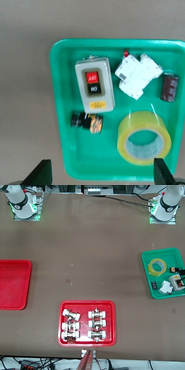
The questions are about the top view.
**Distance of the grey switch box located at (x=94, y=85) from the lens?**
0.306m

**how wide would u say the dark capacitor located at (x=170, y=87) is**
0.026m

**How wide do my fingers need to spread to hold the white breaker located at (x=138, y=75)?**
0.077m

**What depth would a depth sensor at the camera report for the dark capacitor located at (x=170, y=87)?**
0.327m

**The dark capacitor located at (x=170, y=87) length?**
0.055m

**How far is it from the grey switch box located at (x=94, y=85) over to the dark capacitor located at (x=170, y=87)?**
0.141m

